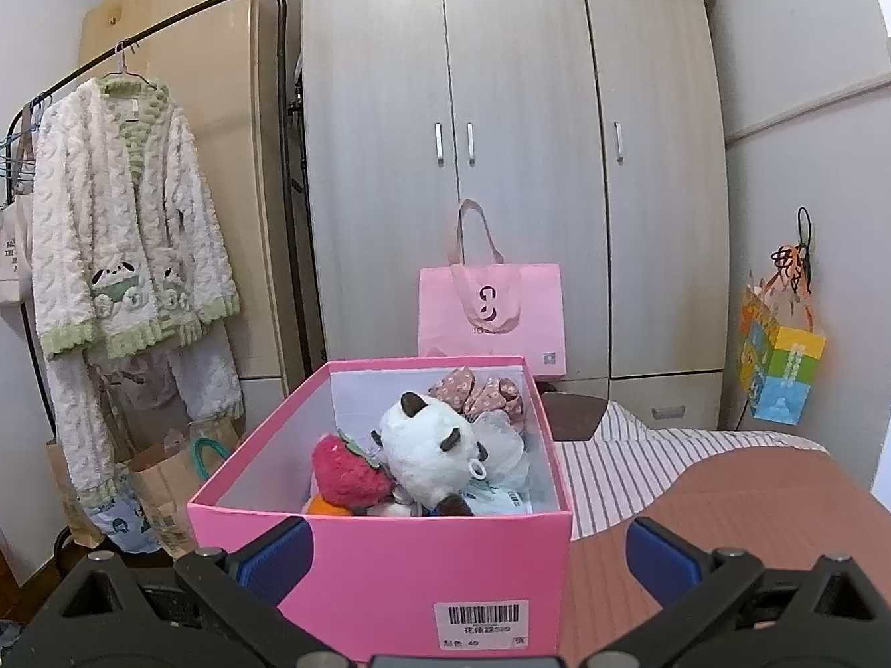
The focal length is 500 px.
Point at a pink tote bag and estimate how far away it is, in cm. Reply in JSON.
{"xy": [500, 309], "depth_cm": 105.8}
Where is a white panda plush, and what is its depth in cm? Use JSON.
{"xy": [431, 449], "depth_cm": 34.9}
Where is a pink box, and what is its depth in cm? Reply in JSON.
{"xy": [383, 582], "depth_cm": 23.9}
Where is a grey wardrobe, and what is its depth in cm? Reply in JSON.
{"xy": [578, 120], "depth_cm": 101.3}
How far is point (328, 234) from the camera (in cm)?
109.5
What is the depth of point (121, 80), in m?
0.729
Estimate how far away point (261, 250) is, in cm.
119.8
